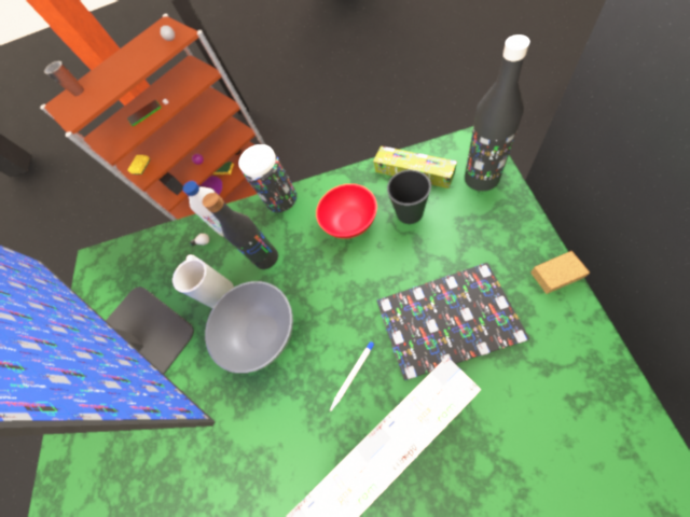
The Euclidean distance from the surface at (619, 330) to the bottle seen at (242, 233) measures 940 millimeters.
Seen from the camera, the mug seen at (206, 288) lies at a depth of 652 millimeters.
Seen from the camera, the monitor seen at (85, 359) lies at a depth of 464 millimeters.
From the viewpoint of this photo, the bottle seen at (242, 233) is 619 millimeters away.
The distance between the lens and the jar seen at (268, 178) is 694 millimeters.
The jar seen at (268, 178) and the mug seen at (206, 288) sit about 258 millimeters from each other.
The z-distance from the camera to the surface at (143, 208) is 2242 millimeters.
The segment joining the surface at (143, 208) and the surface at (72, 294) has a length of 1783 millimeters.
